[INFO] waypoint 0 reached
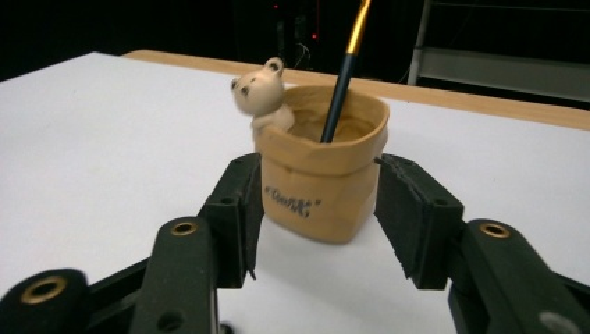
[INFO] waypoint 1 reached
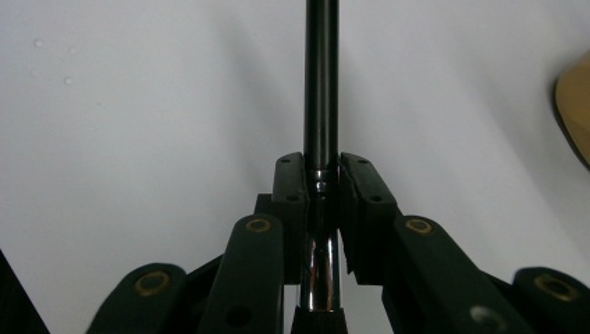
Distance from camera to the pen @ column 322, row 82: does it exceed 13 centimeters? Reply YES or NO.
NO
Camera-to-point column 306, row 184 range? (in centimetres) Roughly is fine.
around 9 centimeters
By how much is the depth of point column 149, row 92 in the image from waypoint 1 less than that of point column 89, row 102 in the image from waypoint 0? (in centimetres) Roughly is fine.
26 centimeters
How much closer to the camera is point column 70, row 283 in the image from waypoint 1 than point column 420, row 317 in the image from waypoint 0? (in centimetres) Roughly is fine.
2 centimeters
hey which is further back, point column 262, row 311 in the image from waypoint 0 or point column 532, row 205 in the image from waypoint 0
point column 532, row 205 in the image from waypoint 0
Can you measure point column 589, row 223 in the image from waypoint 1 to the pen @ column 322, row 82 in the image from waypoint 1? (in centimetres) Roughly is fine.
around 18 centimeters
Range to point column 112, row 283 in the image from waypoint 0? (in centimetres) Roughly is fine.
around 6 centimeters
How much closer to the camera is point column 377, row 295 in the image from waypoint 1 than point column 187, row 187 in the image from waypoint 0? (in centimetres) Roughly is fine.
10 centimeters
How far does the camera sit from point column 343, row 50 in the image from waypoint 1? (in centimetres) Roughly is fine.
around 16 centimeters
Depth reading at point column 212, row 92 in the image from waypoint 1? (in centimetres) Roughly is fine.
around 15 centimeters
